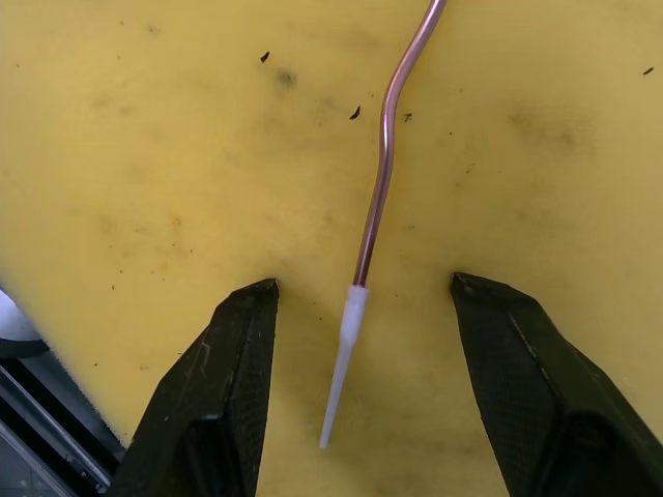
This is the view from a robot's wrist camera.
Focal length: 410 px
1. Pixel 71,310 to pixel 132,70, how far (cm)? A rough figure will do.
Measured in 3D, the distance from pixel 71,310 to pixel 132,70 is 6 cm.
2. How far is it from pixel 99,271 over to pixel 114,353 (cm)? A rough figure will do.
distance from pixel 99,271 to pixel 114,353 is roughly 2 cm
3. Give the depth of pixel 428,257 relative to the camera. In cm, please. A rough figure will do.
The z-distance from the camera to pixel 428,257 is 10 cm.
